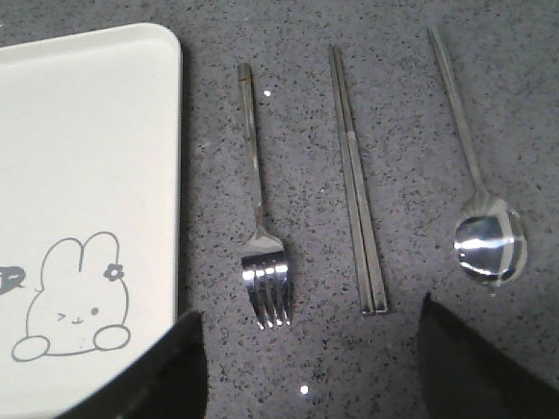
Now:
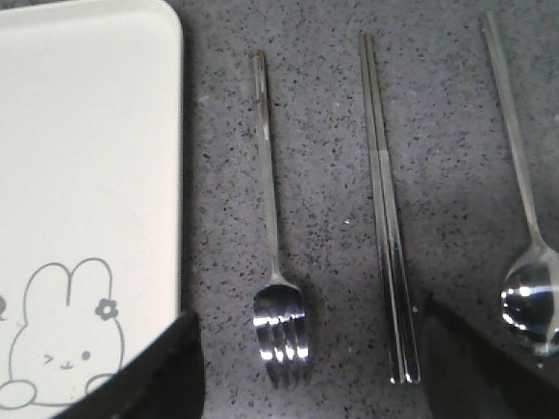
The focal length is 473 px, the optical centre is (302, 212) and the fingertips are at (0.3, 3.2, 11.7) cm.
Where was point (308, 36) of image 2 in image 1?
[286, 50]
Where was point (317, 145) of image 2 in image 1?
[295, 133]
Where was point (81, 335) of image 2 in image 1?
[90, 295]
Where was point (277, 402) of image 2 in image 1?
[263, 340]
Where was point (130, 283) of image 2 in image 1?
[134, 250]
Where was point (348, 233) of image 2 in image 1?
[323, 199]
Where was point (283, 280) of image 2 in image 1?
[267, 240]
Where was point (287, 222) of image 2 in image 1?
[271, 194]
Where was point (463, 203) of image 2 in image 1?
[420, 170]
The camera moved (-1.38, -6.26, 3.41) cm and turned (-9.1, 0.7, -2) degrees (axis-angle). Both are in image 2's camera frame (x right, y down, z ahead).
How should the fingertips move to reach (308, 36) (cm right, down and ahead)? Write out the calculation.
In image 1: (286, 50)
Lens distortion: small
Corrected for the turn = (286, 50) rotated by (9.1, -0.7, 2) degrees = (286, -40)
Disparity in y = -40 - 36 = -76 px
Pixels from centre = -40 - 212 = -252 px
Depth = (focal length * move down - pixels from centre * move ahead) / disparity = (473 * (-6.26) - (-252) * 3.41) / (-76) = (-2960.98 - (-859.32)) / (-76) = -2101.66 / (-76) = 27.7 cm
Right of the camera = (x - centre x) * depth / focal length = (308 - 302) * 27.7 / 473 = 0.4 cm
Down from the camera = (y - centre y) * depth / focal length = (36 - 212) * 27.7 / 473 = -10.3 cm
From the fingertips = (right, down, depth) - fingertips = (0.4, -10.3, 27.7) - (0.3, 3.2, 11.7) = (0.1, -13.5, 16.0) cm
Would closing now pinch that exact spot? no
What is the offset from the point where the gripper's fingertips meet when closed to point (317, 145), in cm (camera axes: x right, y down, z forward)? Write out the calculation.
In image 1: (295, 133)
Lens distortion: small
Corrected for the turn = (295, 133) rotated by (9.1, -0.7, 2) degrees = (293, 53)
Disparity in y = 53 - 145 = -92 px
Pixels from centre = 53 - 212 = -159 px
Depth = (focal length * move down - pixels from centre * move ahead) / disparity = (473 * (-6.26) - (-159) * 3.41) / (-92) = (-2960.98 - (-542.19)) / (-92) = -2418.79 / (-92) = 26.3 cm
Right of the camera = (x - centre x) * depth / focal length = (317 - 302) * 26.3 / 473 = 0.8 cm
Down from the camera = (y - centre y) * depth / focal length = (145 - 212) * 26.3 / 473 = -3.7 cm
From the fingertips = (right, down, depth) - fingertips = (0.8, -3.7, 26.3) - (0.3, 3.2, 11.7) = (0.5, -6.9, 14.6) cm
Would closing now pinch that exact spot? no
